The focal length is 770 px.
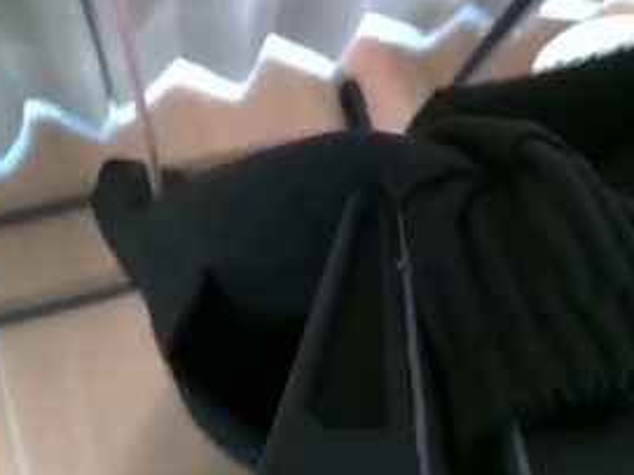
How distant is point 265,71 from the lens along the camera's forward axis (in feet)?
4.760

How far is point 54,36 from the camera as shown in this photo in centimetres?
105.5

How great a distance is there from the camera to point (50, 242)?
1.322 m

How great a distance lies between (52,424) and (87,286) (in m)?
0.227

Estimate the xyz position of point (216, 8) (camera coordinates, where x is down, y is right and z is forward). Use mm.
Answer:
(-344, -149, 1157)

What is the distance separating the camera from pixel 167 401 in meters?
1.281

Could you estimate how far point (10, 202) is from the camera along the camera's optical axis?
1.329 meters

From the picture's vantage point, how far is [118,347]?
129.6 cm

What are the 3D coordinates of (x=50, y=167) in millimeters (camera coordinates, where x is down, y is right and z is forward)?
(-123, -456, 1354)

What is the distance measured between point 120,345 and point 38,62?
18.33 inches

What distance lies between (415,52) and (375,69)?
0.093 m

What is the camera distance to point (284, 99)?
144.3 centimetres

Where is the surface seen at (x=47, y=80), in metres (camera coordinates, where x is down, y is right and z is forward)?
(-0.245, -0.415, 1.219)

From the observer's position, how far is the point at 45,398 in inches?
49.66

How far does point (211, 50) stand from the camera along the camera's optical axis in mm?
1292
